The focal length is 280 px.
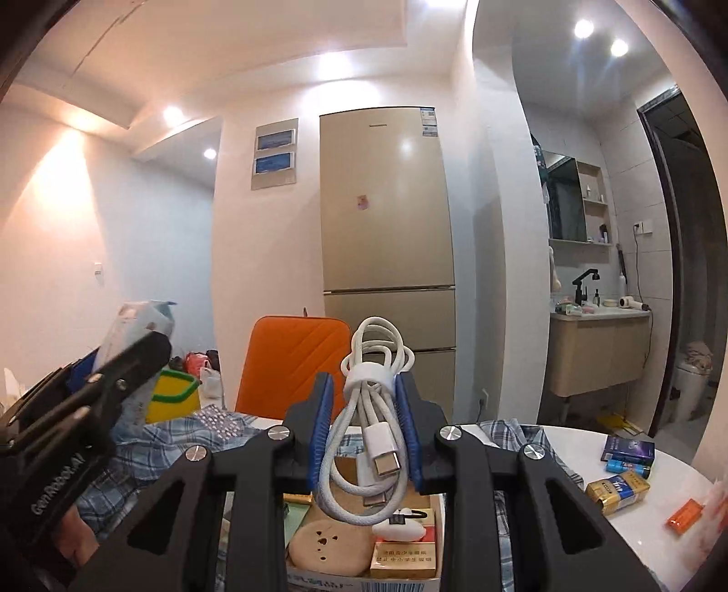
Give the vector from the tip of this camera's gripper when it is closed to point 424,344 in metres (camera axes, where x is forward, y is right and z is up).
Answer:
(0.948, 0.236, -0.110)

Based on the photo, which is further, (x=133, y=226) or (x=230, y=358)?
(x=133, y=226)

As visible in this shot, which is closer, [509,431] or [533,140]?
[509,431]

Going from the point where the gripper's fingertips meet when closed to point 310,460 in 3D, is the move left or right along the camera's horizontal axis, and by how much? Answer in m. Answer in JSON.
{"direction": "left", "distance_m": 0.017}

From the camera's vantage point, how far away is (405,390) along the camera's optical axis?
0.353ft

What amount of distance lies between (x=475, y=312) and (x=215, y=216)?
179.9cm

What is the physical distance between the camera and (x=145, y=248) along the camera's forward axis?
216.1 cm

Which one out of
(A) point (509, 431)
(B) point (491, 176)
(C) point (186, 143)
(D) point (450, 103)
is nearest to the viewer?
(A) point (509, 431)

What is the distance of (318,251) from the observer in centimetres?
160.1

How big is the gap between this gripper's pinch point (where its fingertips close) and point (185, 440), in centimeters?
37.8

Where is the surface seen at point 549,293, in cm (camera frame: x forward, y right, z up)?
(107.0, 84.7, 6.0)

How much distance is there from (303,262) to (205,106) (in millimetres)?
1623

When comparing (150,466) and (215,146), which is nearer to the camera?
(150,466)

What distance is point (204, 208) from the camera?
116.28 inches

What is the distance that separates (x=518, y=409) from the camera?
3.720 ft

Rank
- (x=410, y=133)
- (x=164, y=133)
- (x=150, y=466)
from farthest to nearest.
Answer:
(x=164, y=133) → (x=410, y=133) → (x=150, y=466)

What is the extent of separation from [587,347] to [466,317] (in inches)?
28.82

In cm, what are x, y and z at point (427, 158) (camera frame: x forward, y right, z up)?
(101.5, 26.2, 61.1)

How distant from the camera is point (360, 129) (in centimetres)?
102.8

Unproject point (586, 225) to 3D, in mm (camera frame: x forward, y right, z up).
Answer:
(1342, 1457, 537)

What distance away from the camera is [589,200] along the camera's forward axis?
51.94 inches

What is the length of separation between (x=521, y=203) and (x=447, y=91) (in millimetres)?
1084

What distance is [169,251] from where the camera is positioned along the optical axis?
248.8 cm

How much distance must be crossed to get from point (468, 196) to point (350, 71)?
1203 millimetres

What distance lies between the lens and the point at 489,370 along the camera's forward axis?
1.297 m

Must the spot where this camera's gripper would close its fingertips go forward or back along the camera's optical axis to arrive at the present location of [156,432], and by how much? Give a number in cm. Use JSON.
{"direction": "forward", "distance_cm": 17.7}

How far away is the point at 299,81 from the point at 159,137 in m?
1.447
